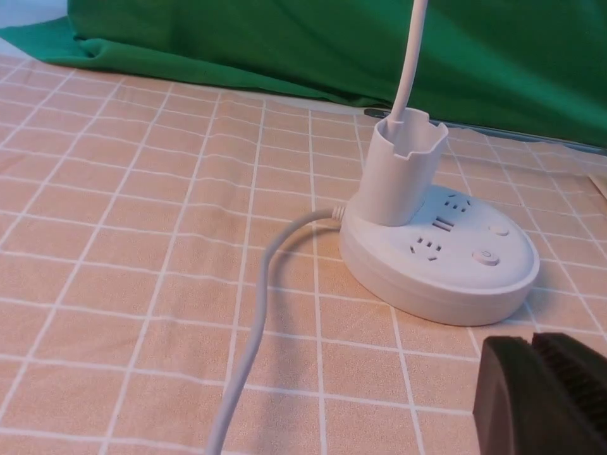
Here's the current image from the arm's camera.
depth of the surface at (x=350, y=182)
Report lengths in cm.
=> It's about 48.8 centimetres away.
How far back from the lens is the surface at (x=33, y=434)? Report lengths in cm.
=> Its depth is about 25.0 centimetres.
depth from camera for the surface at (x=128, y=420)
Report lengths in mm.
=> Maybe 263 millimetres.
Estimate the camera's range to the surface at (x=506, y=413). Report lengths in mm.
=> 98 millimetres.
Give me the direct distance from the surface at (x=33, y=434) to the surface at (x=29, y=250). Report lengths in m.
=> That's roughly 0.133 metres.
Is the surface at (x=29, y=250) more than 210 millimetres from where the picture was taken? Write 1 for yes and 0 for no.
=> 1
